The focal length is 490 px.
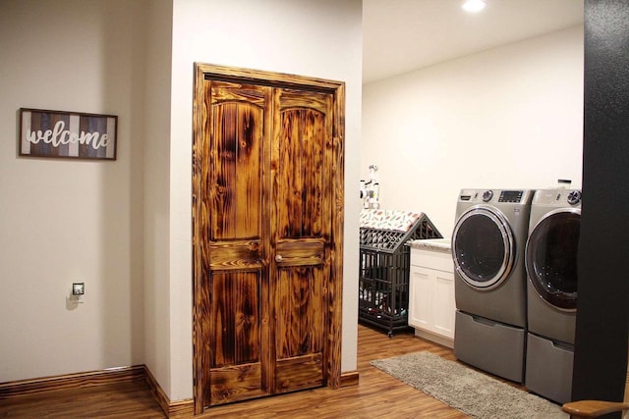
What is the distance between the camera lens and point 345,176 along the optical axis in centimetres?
341

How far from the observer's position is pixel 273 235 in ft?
10.5

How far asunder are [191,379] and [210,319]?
0.36m

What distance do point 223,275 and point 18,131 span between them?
162 centimetres

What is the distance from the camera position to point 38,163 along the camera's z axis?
3221mm

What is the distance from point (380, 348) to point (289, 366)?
1275 mm

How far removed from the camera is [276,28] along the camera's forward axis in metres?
3.17

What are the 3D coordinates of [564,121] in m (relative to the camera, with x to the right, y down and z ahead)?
(2.14, -0.76, 4.21)

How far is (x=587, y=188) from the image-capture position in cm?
246

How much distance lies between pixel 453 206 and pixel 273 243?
2.74m

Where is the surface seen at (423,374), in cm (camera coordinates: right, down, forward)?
(81, 123, 366)

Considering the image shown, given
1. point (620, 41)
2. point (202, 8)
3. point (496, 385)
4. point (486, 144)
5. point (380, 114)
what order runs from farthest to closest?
point (380, 114)
point (486, 144)
point (496, 385)
point (202, 8)
point (620, 41)

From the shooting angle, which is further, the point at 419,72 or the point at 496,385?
the point at 419,72

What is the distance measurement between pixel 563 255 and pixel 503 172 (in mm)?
1689

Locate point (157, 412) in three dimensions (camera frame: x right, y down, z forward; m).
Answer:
(-0.95, 1.23, 2.98)

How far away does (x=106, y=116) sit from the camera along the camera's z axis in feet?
11.1

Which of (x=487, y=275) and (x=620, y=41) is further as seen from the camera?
(x=487, y=275)

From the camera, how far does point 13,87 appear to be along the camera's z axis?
316 cm

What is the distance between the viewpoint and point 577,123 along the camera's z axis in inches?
162

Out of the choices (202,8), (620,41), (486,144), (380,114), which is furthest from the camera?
(380,114)

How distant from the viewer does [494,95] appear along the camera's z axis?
484 cm

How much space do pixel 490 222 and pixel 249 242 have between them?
72.0 inches
